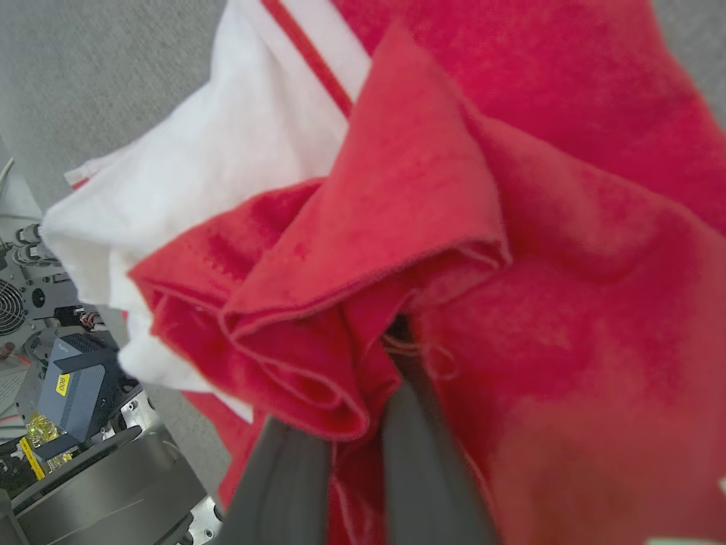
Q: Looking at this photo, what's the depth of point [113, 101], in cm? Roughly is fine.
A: Point [113, 101] has a depth from the camera of 15 cm.
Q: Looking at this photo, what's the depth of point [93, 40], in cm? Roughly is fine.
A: Point [93, 40] has a depth from the camera of 15 cm.
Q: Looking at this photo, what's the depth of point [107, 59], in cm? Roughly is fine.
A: Point [107, 59] has a depth from the camera of 14 cm.
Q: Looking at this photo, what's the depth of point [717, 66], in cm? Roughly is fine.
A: Point [717, 66] has a depth from the camera of 9 cm.
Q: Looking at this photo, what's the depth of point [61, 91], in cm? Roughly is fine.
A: Point [61, 91] has a depth from the camera of 16 cm.
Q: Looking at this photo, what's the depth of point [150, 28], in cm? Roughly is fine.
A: Point [150, 28] has a depth from the camera of 14 cm.
